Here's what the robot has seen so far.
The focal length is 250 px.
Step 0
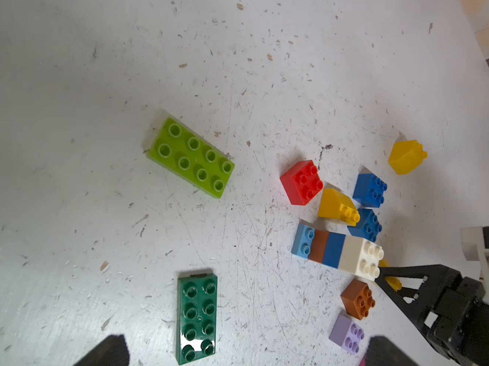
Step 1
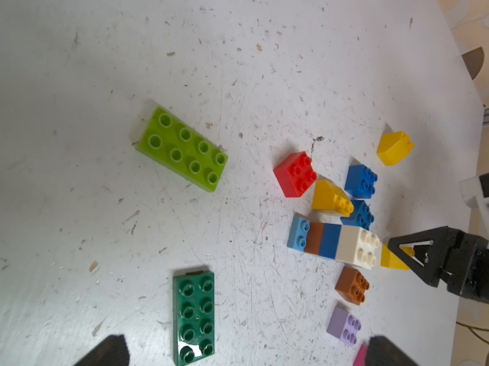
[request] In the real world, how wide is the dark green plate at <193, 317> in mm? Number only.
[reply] 33
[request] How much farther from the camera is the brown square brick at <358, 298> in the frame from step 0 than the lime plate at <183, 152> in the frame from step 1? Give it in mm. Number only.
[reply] 119
